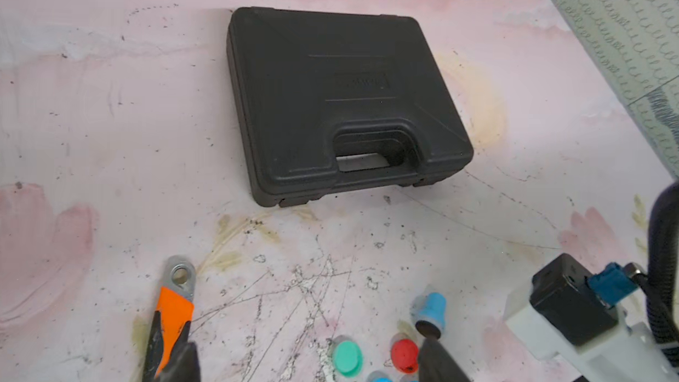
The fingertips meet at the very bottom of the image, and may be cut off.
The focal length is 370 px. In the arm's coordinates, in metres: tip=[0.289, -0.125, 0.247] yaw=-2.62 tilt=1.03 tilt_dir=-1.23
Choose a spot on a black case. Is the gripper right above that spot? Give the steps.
Black case: pixel (337, 78)
Where the gripper would land: (223, 379)
Gap right in the picture ≈ 0.075 m
Gap up in the picture ≈ 0.243 m
Picture right, in the arm's axes = (cos(yaw), sin(yaw)) = (cos(-2.62), sin(-2.62)) = (-0.867, -0.498)
Picture up, in the arm's axes = (-sin(yaw), cos(yaw)) = (0.498, -0.867)
Move = gap right × picture right + gap up × picture up = 0.075 × (-0.867, -0.498) + 0.243 × (0.498, -0.867) = (0.056, -0.248) m
Goal = tip + move = (0.289, -0.125) + (0.056, -0.248) = (0.345, -0.373) m
Distance to move = √(0.056² + (-0.248)²) = 0.254 m
Lined up (within 0.02 m)? 0.254 ≥ 0.02, so no
